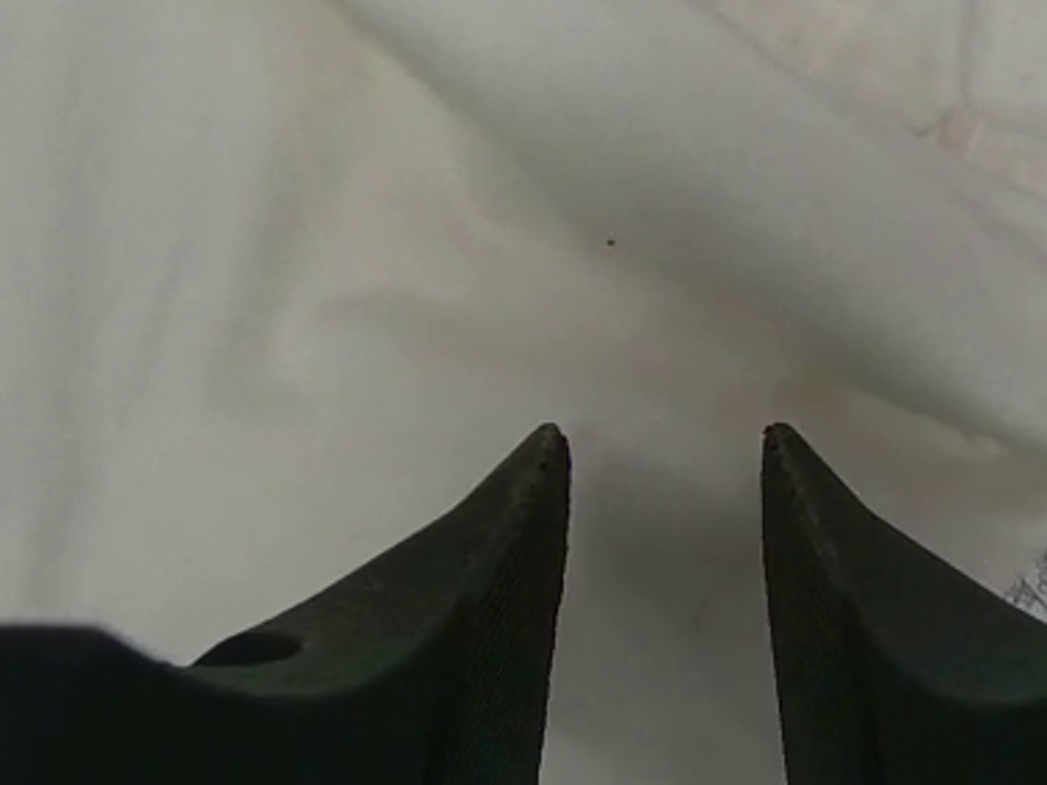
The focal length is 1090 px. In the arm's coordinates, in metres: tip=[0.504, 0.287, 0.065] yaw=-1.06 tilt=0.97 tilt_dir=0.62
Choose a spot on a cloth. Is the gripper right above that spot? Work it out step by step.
Cloth: pixel (404, 64)
Where the gripper would land: (701, 441)
Error right in the image ~ -0.043 m
Error up in the image ~ 0.060 m
Image right, in the arm's axes = (cos(yaw), sin(yaw)) = (cos(-1.06), sin(-1.06)) = (0.489, -0.872)
Image up, in the arm's axes = (-sin(yaw), cos(yaw)) = (0.872, 0.489)
Move = error right * image right + error up * image up = -0.043 * (0.489, -0.872) + 0.060 * (0.872, 0.489) = (0.031, 0.067) m
Target = tip + move = (0.504, 0.287) + (0.031, 0.067) = (0.535, 0.354) m
Distance to move = sqrt(0.031**2 + 0.067**2) = 0.074 m
Lined up (within 0.02 m)? 0.074 >= 0.02, so no
